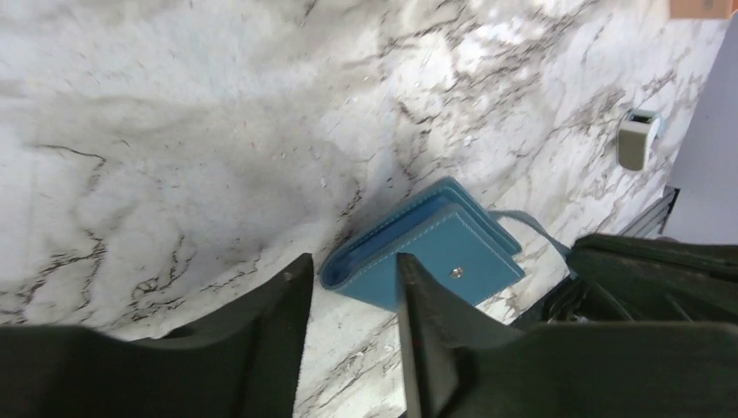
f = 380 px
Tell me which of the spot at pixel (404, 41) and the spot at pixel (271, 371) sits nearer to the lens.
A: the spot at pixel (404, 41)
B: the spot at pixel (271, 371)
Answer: B
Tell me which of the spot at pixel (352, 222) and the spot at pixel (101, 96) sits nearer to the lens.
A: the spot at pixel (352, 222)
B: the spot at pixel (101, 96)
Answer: B
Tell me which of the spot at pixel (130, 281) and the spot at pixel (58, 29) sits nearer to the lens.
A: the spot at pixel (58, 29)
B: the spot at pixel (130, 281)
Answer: A
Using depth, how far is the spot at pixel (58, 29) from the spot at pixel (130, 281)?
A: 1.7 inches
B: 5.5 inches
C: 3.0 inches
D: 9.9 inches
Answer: C
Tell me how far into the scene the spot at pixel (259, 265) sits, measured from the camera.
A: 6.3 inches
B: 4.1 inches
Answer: A
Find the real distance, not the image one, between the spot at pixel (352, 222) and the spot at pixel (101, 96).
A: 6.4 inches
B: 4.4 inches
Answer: B
